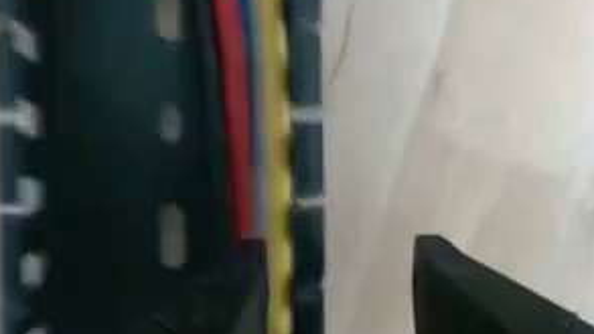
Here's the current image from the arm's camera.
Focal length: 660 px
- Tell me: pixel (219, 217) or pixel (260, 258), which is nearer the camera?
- pixel (260, 258)
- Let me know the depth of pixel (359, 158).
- around 16.4 cm
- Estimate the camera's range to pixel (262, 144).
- around 14.0 cm
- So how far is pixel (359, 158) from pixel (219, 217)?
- around 4.0 cm
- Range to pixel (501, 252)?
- around 17.0 cm
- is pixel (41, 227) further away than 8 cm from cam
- yep
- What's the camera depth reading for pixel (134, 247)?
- around 14.5 cm
